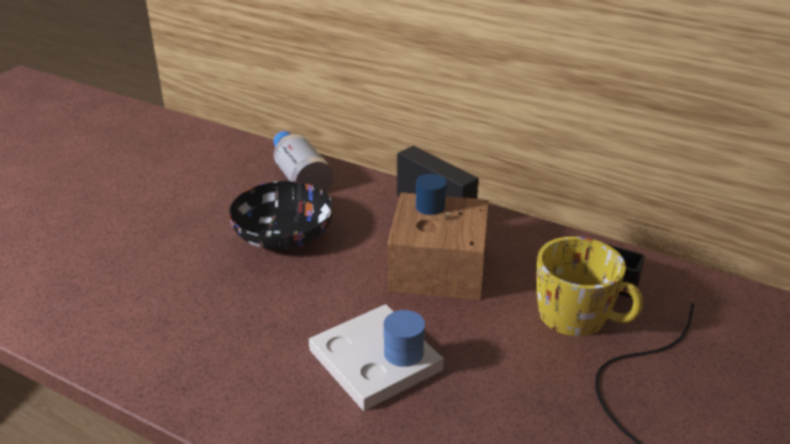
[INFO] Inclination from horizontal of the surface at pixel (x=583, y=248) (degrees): 88
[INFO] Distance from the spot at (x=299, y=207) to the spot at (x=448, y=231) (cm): 24
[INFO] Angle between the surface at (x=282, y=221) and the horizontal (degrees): 0
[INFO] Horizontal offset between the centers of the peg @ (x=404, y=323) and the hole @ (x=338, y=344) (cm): 7
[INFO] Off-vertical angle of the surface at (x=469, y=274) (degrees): 0
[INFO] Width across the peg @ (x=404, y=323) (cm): 4
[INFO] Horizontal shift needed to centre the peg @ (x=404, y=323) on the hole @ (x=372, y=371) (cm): 4
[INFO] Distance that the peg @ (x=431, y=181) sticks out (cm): 4
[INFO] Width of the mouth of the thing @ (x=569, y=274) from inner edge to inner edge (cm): 8
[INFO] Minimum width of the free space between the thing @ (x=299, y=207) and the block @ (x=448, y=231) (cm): 9
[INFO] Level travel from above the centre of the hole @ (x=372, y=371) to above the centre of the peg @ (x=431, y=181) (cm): 24
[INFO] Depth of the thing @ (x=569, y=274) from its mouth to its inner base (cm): 7
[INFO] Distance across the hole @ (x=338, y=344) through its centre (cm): 3
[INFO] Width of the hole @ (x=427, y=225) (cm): 3
